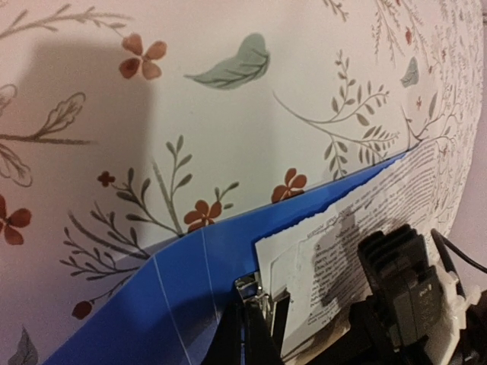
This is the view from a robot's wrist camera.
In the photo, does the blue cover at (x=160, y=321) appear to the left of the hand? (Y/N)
Y.

